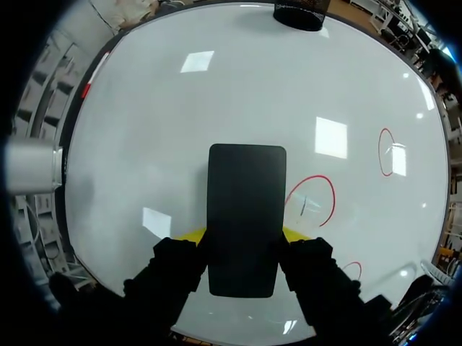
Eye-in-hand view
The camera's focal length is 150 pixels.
- Can I get the width of the black eraser in meters? Number only.
= 0.047
